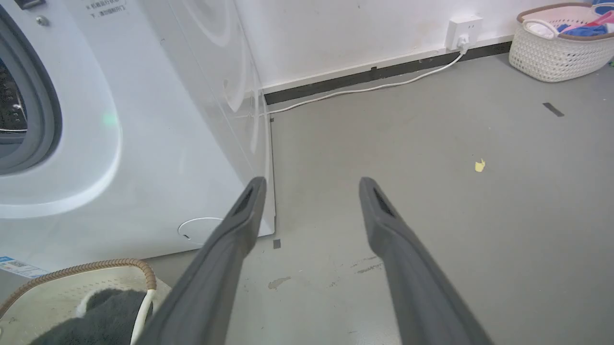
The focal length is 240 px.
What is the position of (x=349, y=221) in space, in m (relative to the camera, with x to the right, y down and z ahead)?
(0.100, 0.113, 0.526)

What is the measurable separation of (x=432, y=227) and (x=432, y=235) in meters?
0.02

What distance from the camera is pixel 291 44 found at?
2.389 feet

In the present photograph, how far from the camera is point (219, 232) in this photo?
0.258ft

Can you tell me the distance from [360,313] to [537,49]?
90.3 centimetres

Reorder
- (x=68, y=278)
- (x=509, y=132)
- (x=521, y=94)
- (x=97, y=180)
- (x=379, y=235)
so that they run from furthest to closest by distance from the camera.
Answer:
1. (x=521, y=94)
2. (x=509, y=132)
3. (x=68, y=278)
4. (x=97, y=180)
5. (x=379, y=235)

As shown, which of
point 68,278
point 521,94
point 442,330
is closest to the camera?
point 442,330

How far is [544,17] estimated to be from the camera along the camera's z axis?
0.69m

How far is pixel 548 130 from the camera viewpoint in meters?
0.59

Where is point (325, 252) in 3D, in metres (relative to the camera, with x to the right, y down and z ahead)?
(0.043, 0.172, 0.489)

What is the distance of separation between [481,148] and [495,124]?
10.8 cm

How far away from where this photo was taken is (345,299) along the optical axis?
427 mm

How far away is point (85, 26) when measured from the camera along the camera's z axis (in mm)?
184

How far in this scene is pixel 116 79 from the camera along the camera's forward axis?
0.22 metres

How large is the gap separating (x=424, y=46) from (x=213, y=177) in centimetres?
81.4

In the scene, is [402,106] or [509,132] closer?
[509,132]

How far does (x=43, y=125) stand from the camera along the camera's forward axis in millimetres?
262

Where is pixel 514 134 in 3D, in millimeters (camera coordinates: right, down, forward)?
(551, -95, 598)

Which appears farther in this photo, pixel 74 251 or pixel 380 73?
pixel 380 73

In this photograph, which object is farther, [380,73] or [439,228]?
[380,73]

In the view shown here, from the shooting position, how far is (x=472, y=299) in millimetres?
392

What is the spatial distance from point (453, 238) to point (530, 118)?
1.519 feet

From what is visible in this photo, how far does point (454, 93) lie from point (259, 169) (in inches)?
26.46
